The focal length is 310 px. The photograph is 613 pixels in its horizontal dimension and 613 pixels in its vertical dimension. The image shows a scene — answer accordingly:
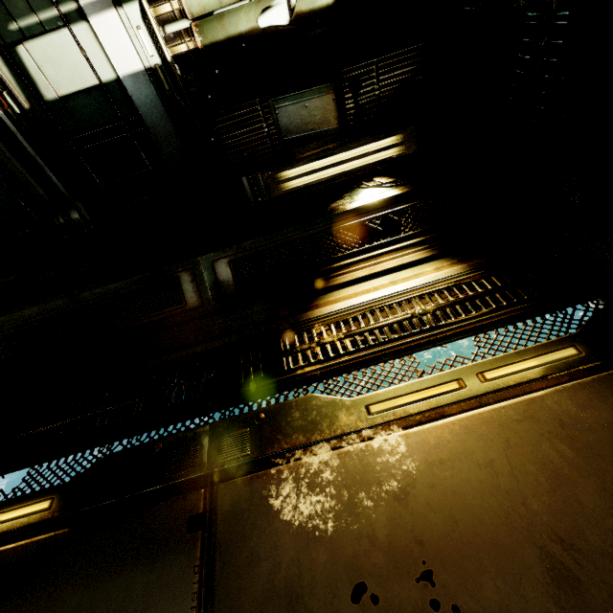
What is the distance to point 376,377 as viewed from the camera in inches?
89.1

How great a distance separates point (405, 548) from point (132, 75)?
492 cm

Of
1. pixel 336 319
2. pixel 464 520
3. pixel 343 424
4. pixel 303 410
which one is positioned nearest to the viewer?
pixel 464 520

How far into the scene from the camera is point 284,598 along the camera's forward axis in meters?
1.49

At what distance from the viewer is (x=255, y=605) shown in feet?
4.92

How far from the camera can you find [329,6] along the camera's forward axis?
3.37m

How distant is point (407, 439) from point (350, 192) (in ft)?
8.10

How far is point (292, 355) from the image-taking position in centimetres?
251

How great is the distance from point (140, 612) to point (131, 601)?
83 mm

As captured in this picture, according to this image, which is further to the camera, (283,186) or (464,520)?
(283,186)

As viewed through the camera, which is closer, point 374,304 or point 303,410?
point 303,410

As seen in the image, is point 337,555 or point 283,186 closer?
point 337,555

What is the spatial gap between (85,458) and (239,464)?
4.48ft

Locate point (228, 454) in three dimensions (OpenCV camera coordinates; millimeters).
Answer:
(-512, 971, 2012)

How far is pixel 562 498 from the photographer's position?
1.50 metres

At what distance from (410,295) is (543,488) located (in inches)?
58.9

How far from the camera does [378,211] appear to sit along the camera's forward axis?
9.95ft

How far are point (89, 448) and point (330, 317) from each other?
2.19m

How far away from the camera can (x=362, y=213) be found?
3039 millimetres

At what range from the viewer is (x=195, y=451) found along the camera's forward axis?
2080 mm

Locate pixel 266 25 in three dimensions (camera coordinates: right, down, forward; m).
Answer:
(-0.46, -3.24, 3.54)

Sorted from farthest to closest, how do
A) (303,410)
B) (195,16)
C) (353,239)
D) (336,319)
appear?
(195,16), (353,239), (336,319), (303,410)

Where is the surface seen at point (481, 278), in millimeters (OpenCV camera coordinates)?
(1468, -237, 2574)
